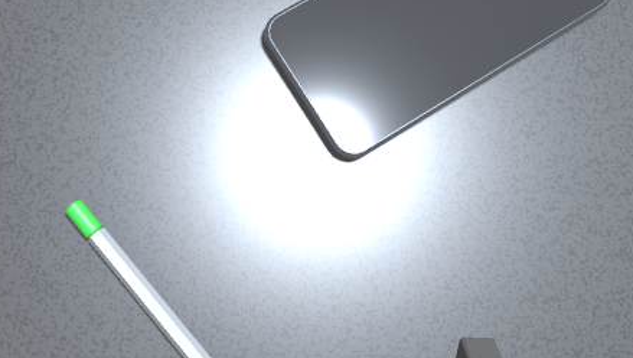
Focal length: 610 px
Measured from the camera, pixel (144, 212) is 237 mm away.
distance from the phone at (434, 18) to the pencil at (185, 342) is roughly 163 mm
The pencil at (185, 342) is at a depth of 227 mm.
